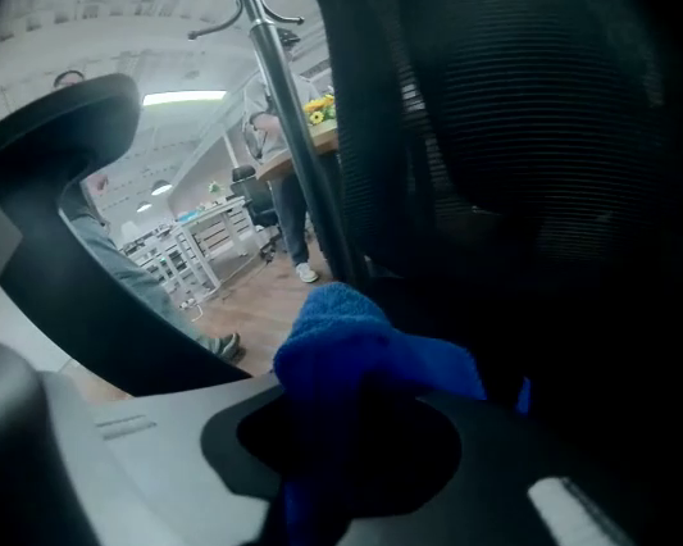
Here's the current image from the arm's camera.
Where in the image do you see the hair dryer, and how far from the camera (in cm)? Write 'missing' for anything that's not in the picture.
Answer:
missing
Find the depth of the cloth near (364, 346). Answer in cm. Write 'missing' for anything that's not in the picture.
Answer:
8.0
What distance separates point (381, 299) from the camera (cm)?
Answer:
19.6
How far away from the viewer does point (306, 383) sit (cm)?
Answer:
7.6
